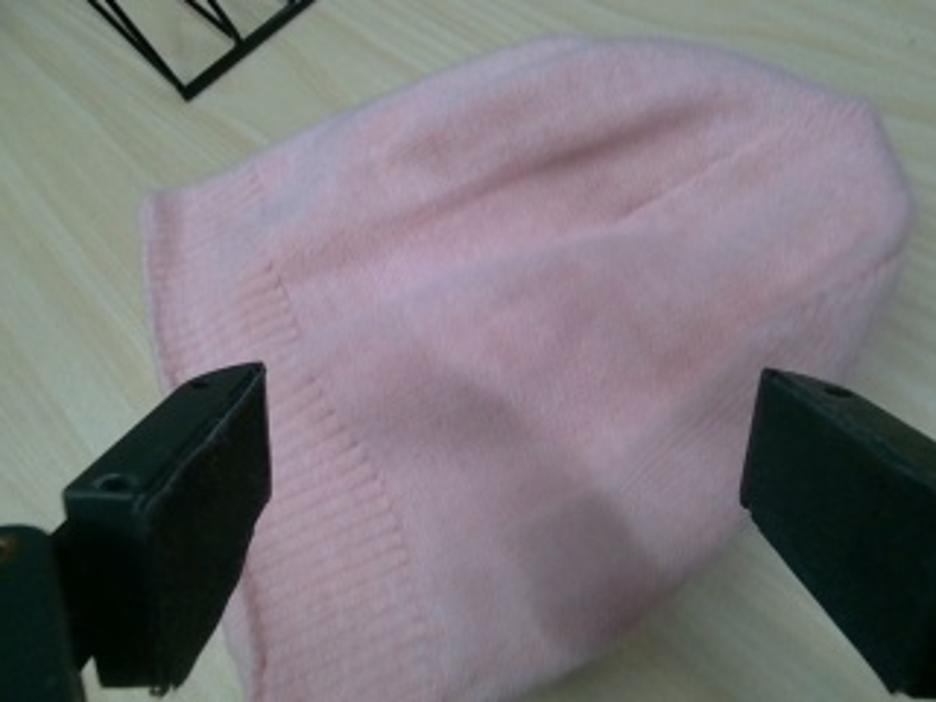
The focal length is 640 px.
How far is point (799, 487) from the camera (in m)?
0.08
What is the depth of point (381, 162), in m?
0.19
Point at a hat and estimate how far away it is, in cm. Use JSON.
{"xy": [527, 337], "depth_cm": 16.6}
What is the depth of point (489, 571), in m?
0.15
